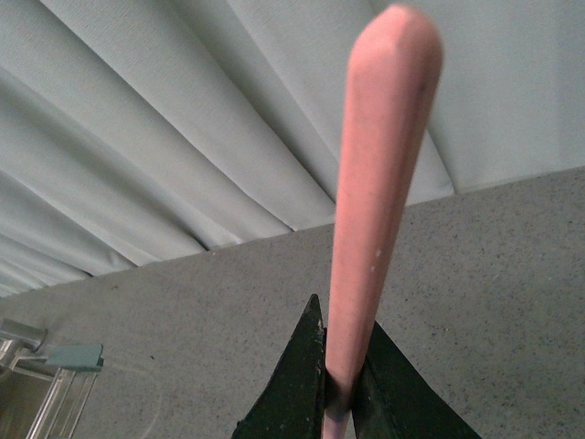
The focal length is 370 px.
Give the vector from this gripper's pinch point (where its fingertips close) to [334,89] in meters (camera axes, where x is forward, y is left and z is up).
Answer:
(0.211, -0.027, 0.138)

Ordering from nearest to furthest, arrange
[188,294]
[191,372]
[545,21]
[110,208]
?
1. [545,21]
2. [191,372]
3. [110,208]
4. [188,294]

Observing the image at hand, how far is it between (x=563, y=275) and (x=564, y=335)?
5.3cm

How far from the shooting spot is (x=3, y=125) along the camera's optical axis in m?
0.426

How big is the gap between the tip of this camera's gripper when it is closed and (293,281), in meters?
0.387

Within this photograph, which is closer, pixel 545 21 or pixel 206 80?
pixel 545 21

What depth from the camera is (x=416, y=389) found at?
6.6cm

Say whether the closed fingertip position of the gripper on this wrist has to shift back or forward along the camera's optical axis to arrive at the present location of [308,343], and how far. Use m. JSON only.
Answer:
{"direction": "back", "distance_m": 0.023}

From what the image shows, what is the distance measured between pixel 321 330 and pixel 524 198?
37.1 centimetres

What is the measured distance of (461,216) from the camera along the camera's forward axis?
39.8cm

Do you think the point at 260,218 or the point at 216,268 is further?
the point at 216,268

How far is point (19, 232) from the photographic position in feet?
2.125

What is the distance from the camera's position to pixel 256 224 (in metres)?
0.530

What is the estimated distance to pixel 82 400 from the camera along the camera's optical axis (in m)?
0.608

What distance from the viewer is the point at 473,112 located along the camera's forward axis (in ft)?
1.134

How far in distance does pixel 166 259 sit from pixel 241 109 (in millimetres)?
405

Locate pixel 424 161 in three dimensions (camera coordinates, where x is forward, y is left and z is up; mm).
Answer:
(387, -140, 67)

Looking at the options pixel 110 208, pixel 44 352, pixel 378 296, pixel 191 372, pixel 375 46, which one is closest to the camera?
pixel 375 46

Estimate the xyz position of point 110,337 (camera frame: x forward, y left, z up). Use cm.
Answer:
(65.4, 33.1, -20.5)

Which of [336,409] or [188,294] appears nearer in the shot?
[336,409]

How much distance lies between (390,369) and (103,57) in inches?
13.60

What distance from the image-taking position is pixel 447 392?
31.6cm

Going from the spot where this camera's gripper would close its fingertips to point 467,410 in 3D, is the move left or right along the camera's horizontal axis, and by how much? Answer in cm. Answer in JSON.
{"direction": "right", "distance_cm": 13.8}

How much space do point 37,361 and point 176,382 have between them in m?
0.480

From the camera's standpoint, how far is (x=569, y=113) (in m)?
0.306

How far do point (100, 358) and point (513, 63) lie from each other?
0.723m

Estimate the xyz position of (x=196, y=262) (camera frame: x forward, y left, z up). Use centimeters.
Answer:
(62.7, 16.7, -6.7)
